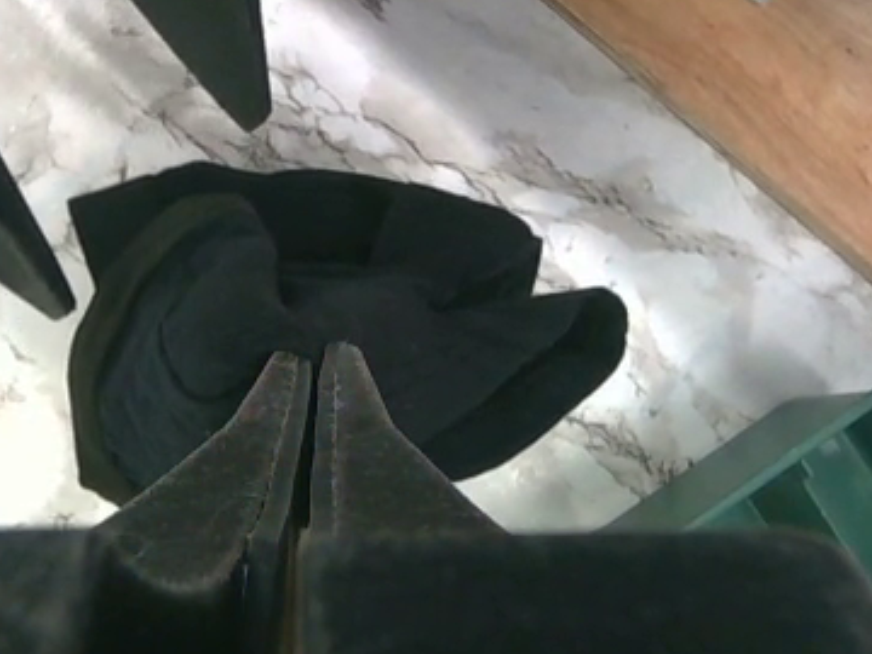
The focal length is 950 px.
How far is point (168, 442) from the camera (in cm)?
27.4
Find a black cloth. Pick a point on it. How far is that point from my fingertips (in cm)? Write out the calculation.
Where the fingertips would meet: at (323, 366), depth ≈ 14.9 cm
Black cloth: at (224, 270), depth ≈ 28.3 cm
Forward = object depth - fingertip depth = 28.3 - 14.9 = 13.4 cm
Right of the fingertips ≈ -3.5 cm
Down from the fingertips ≈ -1.1 cm
Straight-line distance = √(forward² + right² + down²) = √(13.4² + (-3.5)² + (-1.1)²) = 13.9 cm
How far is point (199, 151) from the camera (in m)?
0.423
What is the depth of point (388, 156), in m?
0.427
